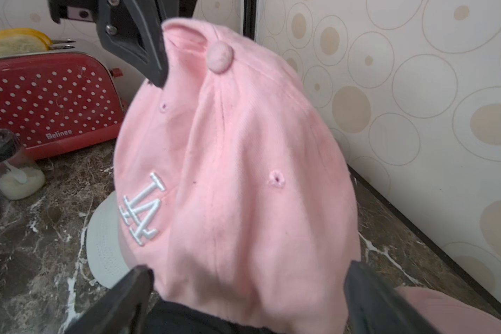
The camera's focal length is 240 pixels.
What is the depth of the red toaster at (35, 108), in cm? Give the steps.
Real size ~ 19.0 cm
Endpoints: (28, 54), (42, 158)
Size in pixels = sqrt((42 - 28)**2 + (158 - 54)**2) = 105 px
Depth = focal length * real size / size in pixels = 240 * 19.0 / 105 = 43.4 cm
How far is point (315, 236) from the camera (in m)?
0.104
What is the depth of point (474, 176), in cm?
38.0
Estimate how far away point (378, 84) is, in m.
0.480
